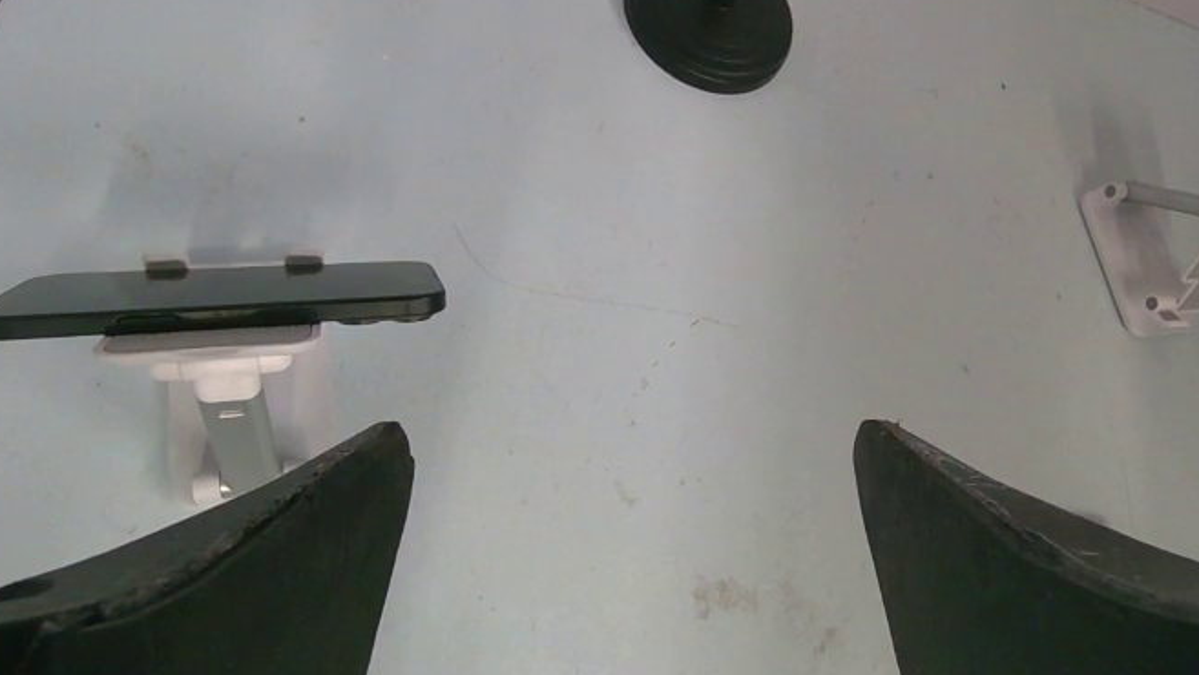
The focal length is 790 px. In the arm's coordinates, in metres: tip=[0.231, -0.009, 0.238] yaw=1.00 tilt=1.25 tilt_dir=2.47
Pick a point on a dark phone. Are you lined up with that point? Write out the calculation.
Dark phone: at (75, 303)
Where the gripper would land if lowered vertically: (480, 546)
Gap right in the picture ~ -0.147 m
Gap up in the picture ~ 0.065 m
Picture right, in the arm's axes = (cos(yaw), sin(yaw)) = (cos(1.00), sin(1.00)) = (0.540, 0.841)
Picture up, in the arm's axes = (-sin(yaw), cos(yaw)) = (-0.841, 0.540)
Move = gap right * picture right + gap up * picture up = -0.147 * (0.540, 0.841) + 0.065 * (-0.841, 0.540) = (-0.134, -0.089) m
Target = tip + move = (0.231, -0.009) + (-0.134, -0.089) = (0.097, -0.098) m
Length of the move = sqrt((-0.134)**2 + (-0.089)**2) = 0.161 m
Lined up (within 0.02 m)? 0.161 >= 0.02, so no
